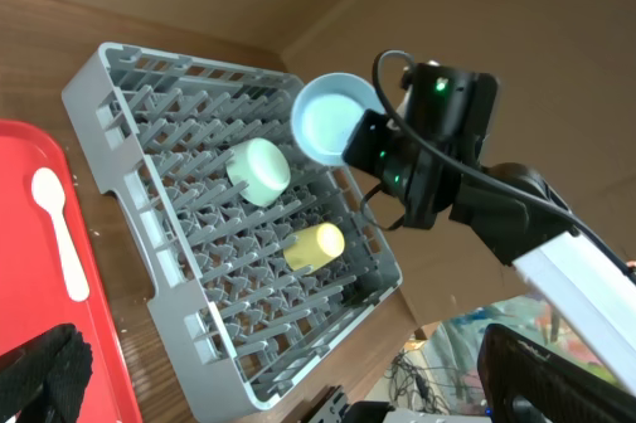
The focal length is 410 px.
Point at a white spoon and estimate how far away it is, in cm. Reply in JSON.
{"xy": [47, 186], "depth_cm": 46.5}
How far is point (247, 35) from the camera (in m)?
0.958
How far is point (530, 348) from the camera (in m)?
0.078
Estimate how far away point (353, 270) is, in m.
0.826
